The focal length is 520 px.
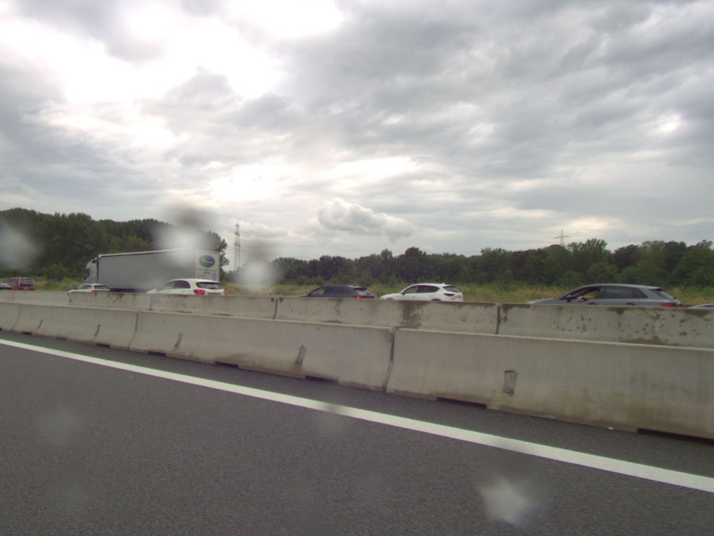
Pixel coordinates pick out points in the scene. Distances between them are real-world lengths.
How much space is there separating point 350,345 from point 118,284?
40663mm

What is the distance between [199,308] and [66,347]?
16.7ft

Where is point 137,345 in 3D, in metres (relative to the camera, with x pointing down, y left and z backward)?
(1.51, 4.36, -9.93)

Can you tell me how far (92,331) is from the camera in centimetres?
1117

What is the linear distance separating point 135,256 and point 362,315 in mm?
34301

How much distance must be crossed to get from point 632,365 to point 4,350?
11359mm

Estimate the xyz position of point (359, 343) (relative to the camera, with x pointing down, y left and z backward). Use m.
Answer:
(1.00, -0.02, -7.11)

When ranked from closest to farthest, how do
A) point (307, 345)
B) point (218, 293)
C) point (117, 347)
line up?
point (307, 345)
point (117, 347)
point (218, 293)

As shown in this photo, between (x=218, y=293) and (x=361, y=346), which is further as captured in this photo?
(x=218, y=293)

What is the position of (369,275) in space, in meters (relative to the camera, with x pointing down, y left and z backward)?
(1.06, -1.63, -78.66)

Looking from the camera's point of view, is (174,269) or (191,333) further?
(174,269)

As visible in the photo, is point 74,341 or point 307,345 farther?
point 74,341

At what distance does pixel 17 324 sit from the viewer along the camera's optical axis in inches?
532

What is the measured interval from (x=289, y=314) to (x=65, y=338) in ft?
18.1

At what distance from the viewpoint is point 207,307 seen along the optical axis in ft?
51.3

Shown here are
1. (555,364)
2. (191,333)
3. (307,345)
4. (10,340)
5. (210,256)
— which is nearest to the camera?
(555,364)

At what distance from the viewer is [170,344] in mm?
9398

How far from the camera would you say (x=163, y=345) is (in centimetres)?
947

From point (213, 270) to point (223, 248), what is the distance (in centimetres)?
185

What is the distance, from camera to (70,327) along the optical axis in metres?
11.7

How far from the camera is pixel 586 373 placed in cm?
553

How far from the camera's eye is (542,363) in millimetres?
5771

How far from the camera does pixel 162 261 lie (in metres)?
39.2
